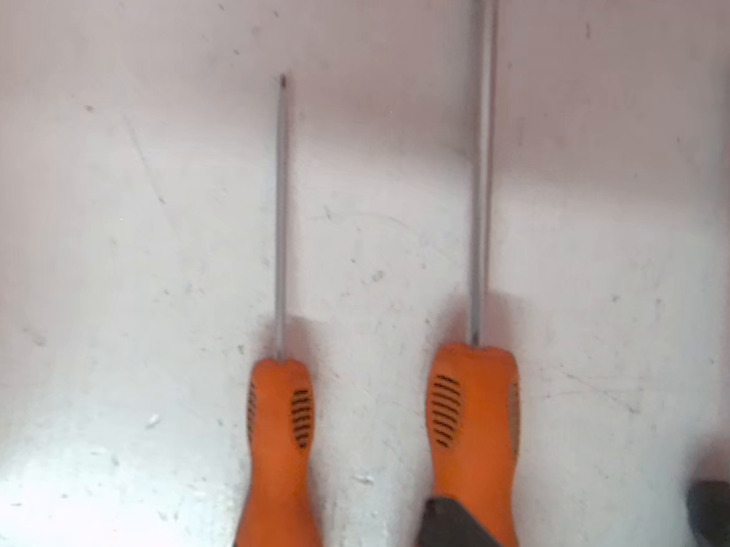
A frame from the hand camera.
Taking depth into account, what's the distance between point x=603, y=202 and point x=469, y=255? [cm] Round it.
Roughly 4 cm in a straight line.

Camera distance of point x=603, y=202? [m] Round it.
I'd say 0.19 m.

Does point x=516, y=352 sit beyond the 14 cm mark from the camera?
yes

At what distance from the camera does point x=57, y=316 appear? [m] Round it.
Its depth is about 0.18 m.

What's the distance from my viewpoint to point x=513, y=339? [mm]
I'd say 194 mm.

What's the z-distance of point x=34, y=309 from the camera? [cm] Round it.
I'd say 18 cm.

